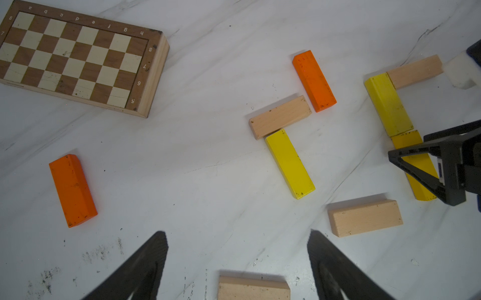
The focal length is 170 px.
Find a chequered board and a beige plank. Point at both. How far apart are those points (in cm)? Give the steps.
Chequered board: pixel (59, 55), depth ≈ 24.1 cm
Beige plank: pixel (364, 218), depth ≈ 22.0 cm
Gap in the image plane ≈ 47.2 cm
Depth gap = 24.1 - 22.0 = 2.1 cm
Straight-line distance = sqrt(gap in the image plane^2 + depth gap^2) = sqrt(47.2^2 + 2.1^2) = 47.2 cm
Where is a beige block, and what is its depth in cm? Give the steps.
Location: (236, 289)
Edges: (218, 288), (289, 288)
Apparent span = 289 - 218 = 71 px
True span ≈ 8.7 cm
Depth = focal length * true span / apparent span = 170 * 8.7 / 71 = 20.8 cm
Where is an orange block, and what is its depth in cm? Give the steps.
Location: (66, 168)
Edges: (61, 157), (83, 221)
Apparent span = sqrt((83 - 61)^2 + (221 - 157)^2) = 68 px
True span ≈ 8.8 cm
Depth = focal length * true span / apparent span = 170 * 8.8 / 68 = 22.0 cm
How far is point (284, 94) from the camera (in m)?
0.27
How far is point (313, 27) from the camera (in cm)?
28.6
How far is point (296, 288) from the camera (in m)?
0.22
